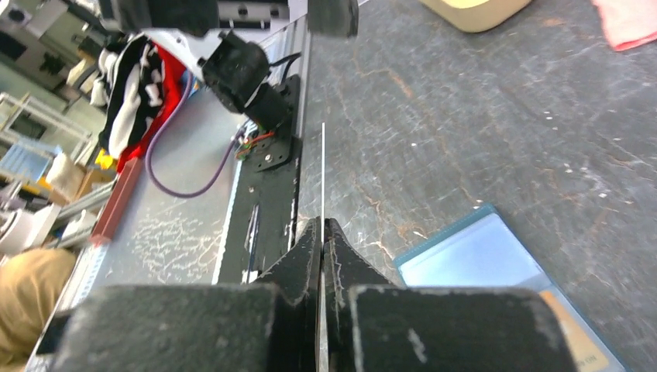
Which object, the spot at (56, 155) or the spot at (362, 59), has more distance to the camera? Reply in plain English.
The spot at (56, 155) sits farther back.
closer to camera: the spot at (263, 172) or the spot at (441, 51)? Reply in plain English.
The spot at (441, 51), it seems.
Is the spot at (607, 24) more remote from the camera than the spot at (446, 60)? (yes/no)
No.
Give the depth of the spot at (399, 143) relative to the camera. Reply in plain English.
Looks like 15.6 inches.
